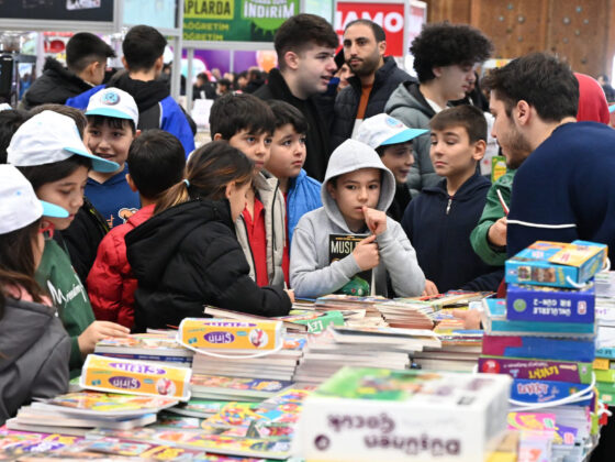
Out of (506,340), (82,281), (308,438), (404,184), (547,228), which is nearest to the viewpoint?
(308,438)

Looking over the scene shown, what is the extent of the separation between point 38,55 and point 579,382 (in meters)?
7.81

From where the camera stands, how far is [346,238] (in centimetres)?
402

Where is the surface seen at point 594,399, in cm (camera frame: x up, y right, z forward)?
(-42, 72, 267)

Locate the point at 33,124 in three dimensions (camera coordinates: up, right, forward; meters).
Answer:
(0.33, -0.86, 3.33)

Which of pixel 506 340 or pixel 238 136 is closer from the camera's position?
pixel 506 340

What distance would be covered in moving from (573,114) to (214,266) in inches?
49.2

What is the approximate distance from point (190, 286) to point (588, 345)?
4.30ft

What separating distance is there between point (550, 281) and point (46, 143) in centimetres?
161

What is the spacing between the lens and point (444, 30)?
578cm

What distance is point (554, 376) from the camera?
102 inches

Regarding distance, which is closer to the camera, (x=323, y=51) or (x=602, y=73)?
(x=323, y=51)

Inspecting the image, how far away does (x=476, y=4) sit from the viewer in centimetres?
2570

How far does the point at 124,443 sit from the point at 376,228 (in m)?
1.88

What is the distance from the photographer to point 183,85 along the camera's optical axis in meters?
15.5

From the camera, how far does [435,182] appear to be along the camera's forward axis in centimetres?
531

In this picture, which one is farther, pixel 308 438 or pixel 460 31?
pixel 460 31

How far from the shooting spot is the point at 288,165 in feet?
15.3

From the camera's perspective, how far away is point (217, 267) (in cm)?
333

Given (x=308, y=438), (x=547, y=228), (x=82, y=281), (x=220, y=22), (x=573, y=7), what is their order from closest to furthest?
(x=308, y=438) → (x=547, y=228) → (x=82, y=281) → (x=220, y=22) → (x=573, y=7)

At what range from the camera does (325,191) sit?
4258 mm

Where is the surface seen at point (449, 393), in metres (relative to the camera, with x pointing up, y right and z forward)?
(-0.27, 0.23, 1.75)

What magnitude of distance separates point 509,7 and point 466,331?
23.9 meters
